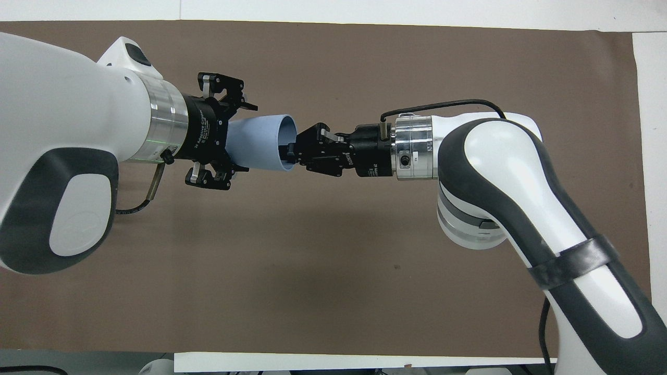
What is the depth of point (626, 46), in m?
0.885
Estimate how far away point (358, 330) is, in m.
0.820
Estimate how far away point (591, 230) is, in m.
0.298
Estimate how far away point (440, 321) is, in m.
0.828
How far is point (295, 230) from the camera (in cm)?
84.3
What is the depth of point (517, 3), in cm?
89.9
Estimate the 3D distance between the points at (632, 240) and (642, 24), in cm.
54.2
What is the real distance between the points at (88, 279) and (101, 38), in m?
0.587
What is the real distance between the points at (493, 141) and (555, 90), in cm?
71.1
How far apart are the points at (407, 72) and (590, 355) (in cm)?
73.1
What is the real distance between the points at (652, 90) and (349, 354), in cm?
98.0
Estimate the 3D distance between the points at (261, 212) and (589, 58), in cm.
89.5
